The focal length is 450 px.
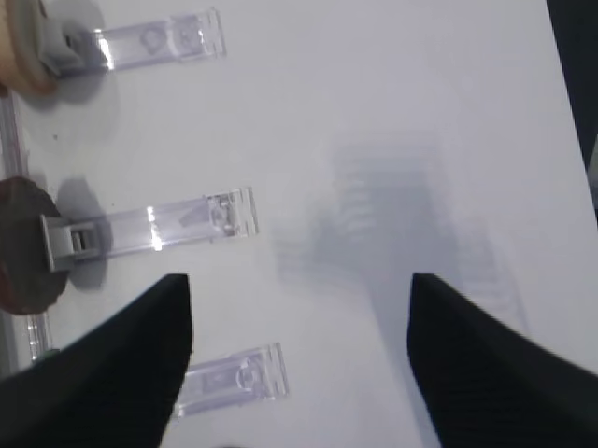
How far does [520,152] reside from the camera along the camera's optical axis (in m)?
0.366

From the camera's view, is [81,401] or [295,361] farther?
[295,361]

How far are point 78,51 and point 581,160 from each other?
0.400 m

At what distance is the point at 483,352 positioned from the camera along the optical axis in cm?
8.0

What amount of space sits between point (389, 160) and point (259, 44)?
13.7 centimetres

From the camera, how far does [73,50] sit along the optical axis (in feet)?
1.096

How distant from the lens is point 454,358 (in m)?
0.092

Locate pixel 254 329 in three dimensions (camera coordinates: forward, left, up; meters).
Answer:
(0.350, 0.036, -0.092)

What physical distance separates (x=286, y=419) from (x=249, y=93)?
252mm

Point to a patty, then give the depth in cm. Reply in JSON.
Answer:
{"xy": [19, 246], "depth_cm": 27.5}

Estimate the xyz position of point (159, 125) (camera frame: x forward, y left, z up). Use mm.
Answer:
(355, 110, 65)

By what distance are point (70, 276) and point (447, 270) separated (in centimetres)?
28.9

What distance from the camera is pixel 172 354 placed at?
105 mm

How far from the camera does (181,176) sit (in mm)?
354

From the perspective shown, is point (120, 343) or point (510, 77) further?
point (510, 77)

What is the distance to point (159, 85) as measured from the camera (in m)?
0.356

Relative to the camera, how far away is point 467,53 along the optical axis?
0.368 m
